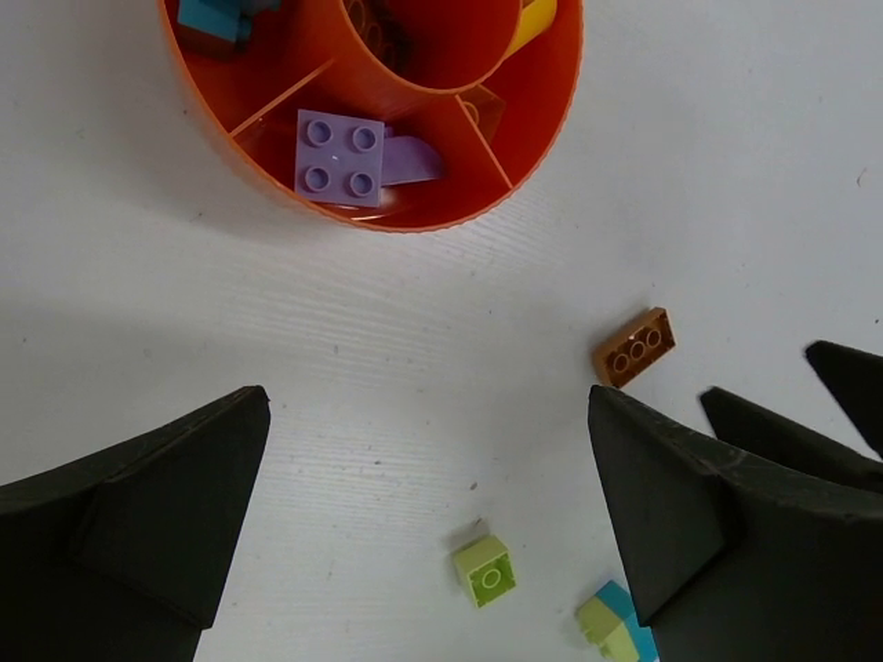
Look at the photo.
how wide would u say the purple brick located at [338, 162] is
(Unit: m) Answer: 0.030m
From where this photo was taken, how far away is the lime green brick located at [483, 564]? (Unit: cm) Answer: 33.5cm
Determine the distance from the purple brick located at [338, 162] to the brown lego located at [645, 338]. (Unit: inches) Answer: 10.1in
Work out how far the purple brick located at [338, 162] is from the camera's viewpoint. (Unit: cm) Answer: 19.5cm
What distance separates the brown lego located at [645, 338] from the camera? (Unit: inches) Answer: 14.6in
